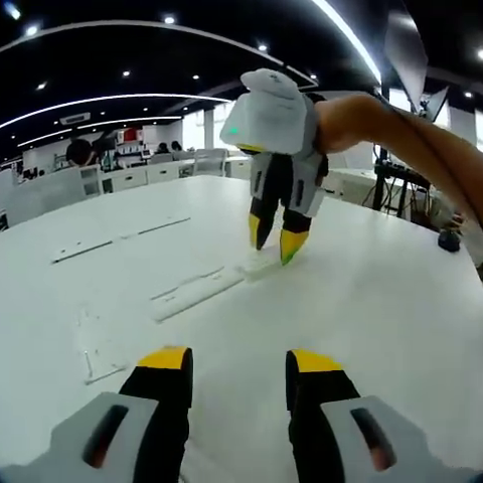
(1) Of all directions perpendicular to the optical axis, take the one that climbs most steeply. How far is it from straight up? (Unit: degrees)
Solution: 25
